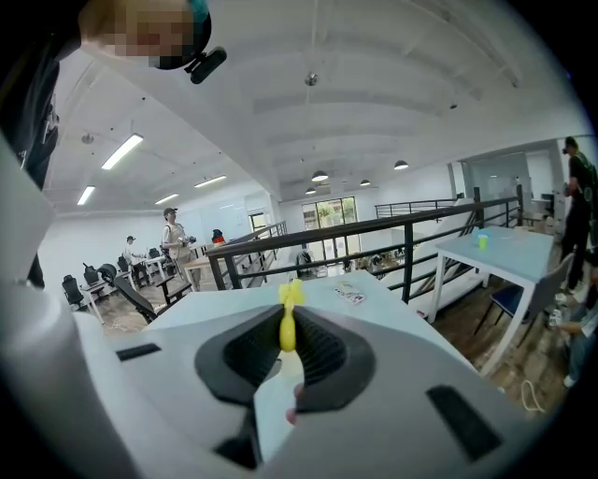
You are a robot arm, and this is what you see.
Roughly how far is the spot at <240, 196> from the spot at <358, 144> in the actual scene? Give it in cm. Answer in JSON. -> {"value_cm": 500.0}
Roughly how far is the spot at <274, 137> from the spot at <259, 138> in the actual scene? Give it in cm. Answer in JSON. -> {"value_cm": 45.3}
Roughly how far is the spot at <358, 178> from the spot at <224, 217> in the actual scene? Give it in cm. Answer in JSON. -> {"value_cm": 678.7}
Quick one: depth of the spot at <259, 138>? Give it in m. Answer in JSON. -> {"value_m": 3.501}
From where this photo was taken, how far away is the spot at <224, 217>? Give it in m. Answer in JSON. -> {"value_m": 5.317}
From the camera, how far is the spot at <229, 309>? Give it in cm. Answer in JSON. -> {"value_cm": 63.3}
